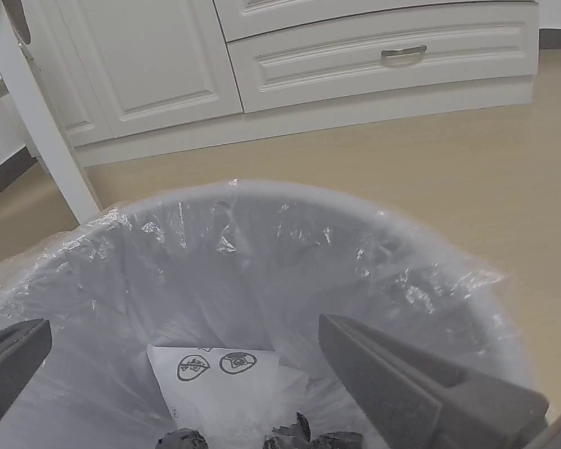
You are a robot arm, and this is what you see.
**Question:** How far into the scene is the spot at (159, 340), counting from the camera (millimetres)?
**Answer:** Approx. 188 millimetres.

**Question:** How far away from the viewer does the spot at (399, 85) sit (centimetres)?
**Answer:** Approx. 66.3 centimetres.

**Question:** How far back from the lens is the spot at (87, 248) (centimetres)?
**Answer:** Approx. 14.4 centimetres.

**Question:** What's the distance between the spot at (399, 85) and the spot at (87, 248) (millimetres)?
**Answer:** Approx. 739 millimetres.

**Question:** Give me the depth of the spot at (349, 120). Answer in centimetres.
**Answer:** Approx. 73.6 centimetres.

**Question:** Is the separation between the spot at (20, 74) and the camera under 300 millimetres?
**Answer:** Yes.

